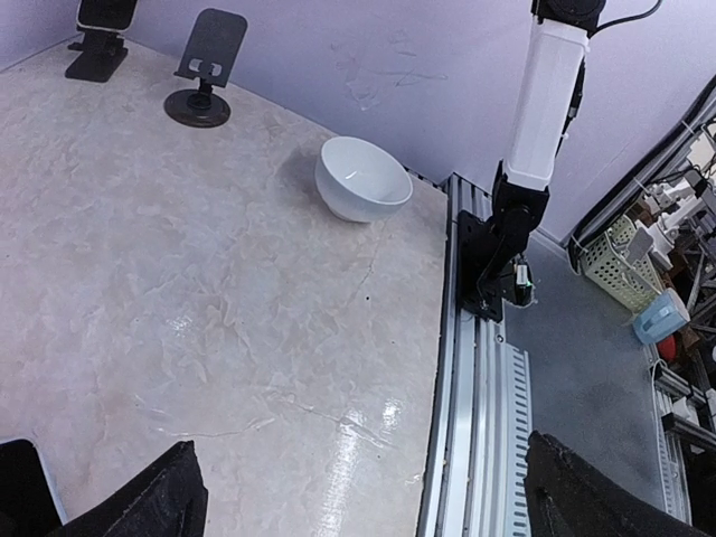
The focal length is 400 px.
1. How much distance separates the camera from the spot at pixel (604, 449)? Measure in millimeters.
427 millimeters.
2. Where along the depth axis is the spot at pixel (686, 207), counting from the camera? Measure in millimeters.
967 millimeters.
3. The spot at pixel (205, 31) is how far from the camera? Measure in millimeters.
406 millimeters.
4. Depth-wise, which is further back, the spot at pixel (251, 288) or the spot at pixel (53, 290)?
The spot at pixel (251, 288).
5. what is distance of the spot at pixel (294, 457) to the camera
Measure in millimeters.
276 millimeters.
6. The spot at pixel (467, 479) is how far from the camera? Measure in millimeters.
324 millimeters.
7. How much is the distance from the spot at pixel (205, 31) to the spot at pixel (604, 449)? Measure in millimeters.
754 millimeters.
